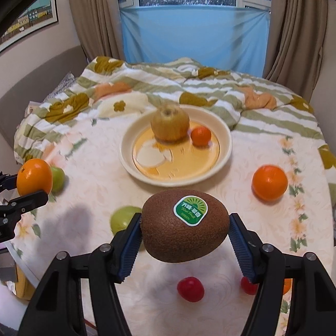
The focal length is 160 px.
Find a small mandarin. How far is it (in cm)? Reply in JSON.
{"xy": [201, 135], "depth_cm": 27.3}
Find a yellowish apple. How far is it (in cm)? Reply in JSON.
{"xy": [170, 125], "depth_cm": 26.2}
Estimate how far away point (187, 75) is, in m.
0.900
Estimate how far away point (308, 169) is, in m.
0.262
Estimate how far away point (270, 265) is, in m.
0.058
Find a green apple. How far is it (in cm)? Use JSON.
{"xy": [123, 219], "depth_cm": 17.4}
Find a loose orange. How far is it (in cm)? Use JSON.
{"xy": [270, 183], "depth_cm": 21.0}
